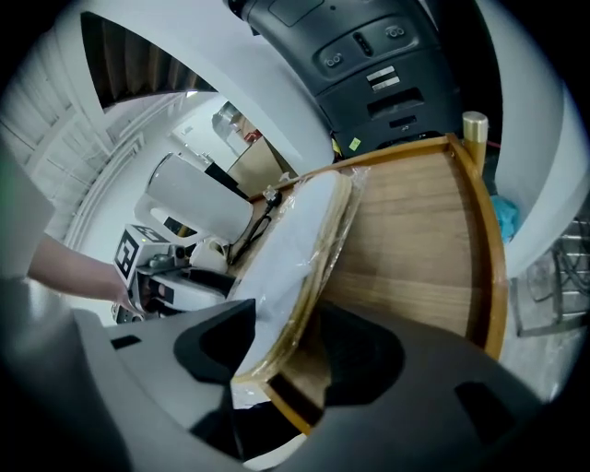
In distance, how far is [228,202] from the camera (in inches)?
13.00

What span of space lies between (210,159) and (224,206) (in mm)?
3255

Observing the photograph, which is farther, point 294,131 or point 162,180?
point 294,131

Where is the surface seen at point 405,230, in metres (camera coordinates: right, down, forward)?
(0.098, -0.005, 0.098)

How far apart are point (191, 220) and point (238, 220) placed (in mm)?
115

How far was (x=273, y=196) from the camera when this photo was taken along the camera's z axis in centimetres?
27.6

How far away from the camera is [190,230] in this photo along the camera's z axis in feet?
1.517

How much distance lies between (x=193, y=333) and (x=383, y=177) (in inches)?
8.10

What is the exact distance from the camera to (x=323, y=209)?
0.146 meters

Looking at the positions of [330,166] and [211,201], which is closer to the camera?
[330,166]

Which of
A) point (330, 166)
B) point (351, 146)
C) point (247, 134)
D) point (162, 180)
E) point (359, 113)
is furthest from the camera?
point (247, 134)

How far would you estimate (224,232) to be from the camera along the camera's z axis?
335 millimetres

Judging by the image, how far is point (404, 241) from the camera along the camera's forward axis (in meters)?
0.095

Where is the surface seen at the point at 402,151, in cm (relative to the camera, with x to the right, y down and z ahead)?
(13.3, -9.9, 12.2)

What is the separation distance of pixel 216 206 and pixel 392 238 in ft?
1.122

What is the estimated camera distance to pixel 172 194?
249 millimetres

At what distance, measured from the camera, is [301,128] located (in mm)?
582

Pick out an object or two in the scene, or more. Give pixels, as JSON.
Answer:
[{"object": "slippers", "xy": [296, 248]}]
